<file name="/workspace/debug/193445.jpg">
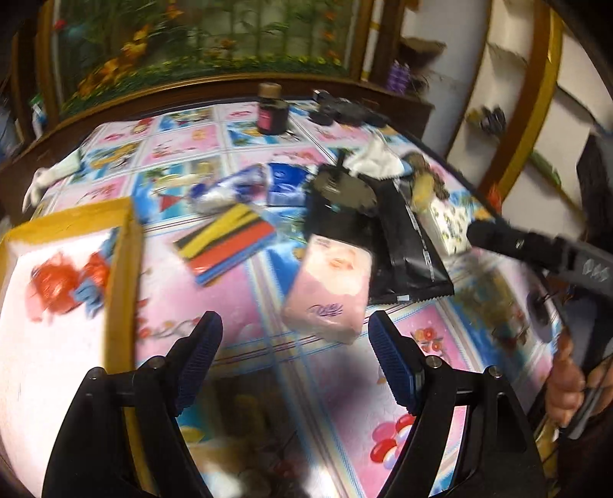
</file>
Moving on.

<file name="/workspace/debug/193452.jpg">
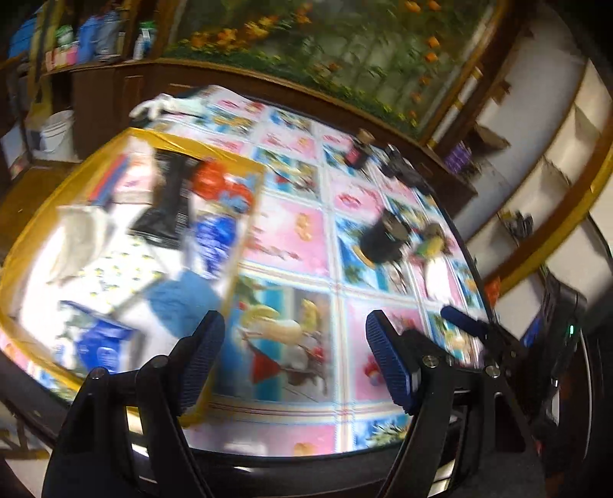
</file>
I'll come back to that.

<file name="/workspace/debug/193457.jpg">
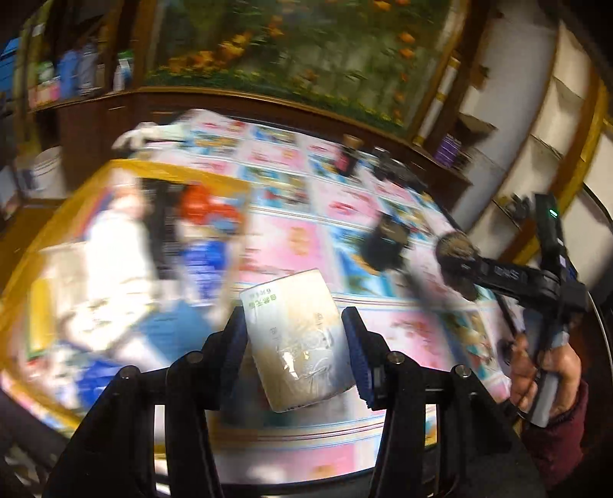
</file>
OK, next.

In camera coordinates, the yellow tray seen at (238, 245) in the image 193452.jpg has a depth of 22.8 cm.
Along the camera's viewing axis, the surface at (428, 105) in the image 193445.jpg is 119.2 cm out.
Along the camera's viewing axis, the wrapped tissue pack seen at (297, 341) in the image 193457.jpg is 11.3 cm out.
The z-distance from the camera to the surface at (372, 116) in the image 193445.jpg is 45.7 cm.
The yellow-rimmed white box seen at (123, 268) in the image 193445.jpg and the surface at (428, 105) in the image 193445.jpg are 179.1 cm apart.
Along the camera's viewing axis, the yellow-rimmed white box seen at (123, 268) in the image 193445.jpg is 14.4 cm out.
